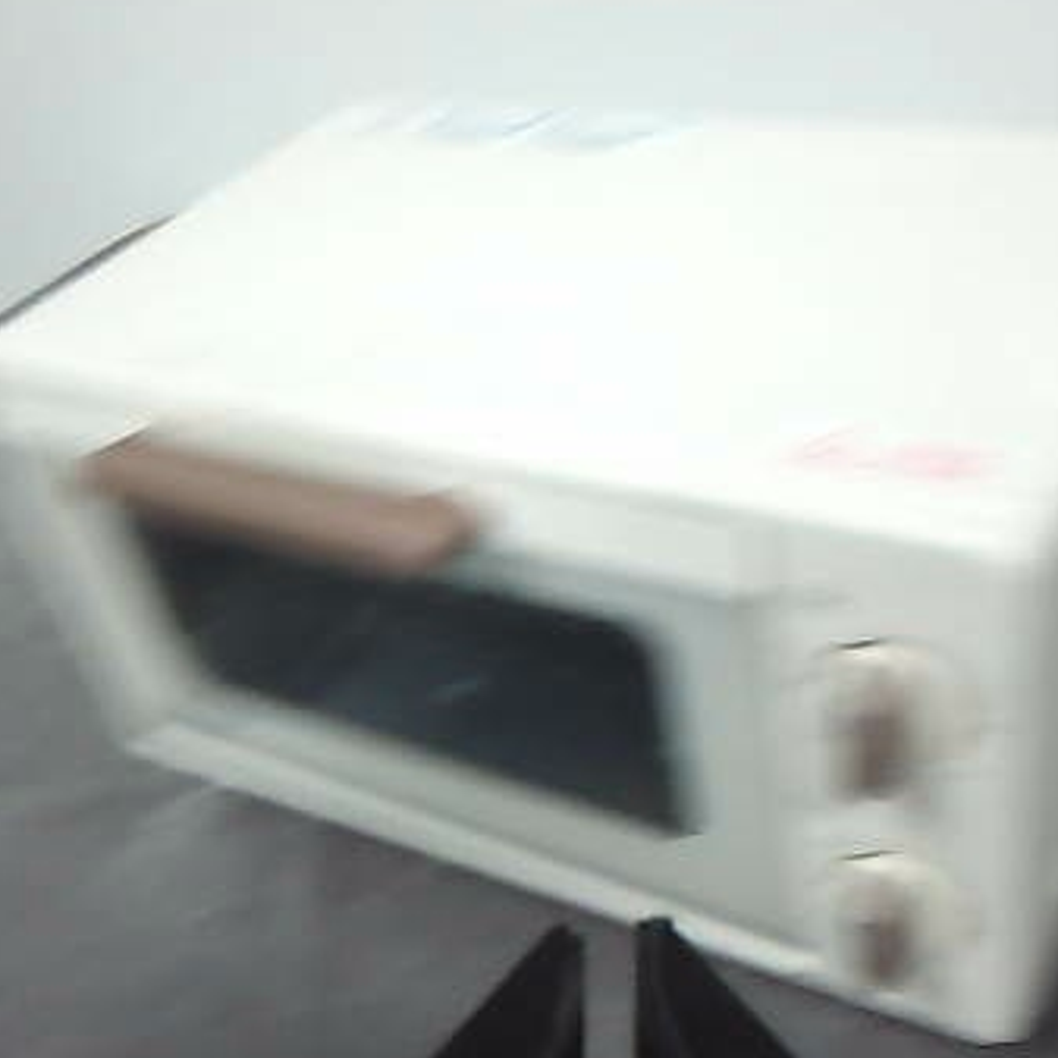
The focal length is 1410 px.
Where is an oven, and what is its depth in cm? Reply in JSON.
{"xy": [642, 541], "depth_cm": 34.8}
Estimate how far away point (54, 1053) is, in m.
0.491
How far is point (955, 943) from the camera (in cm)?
38.2
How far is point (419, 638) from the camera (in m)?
0.455
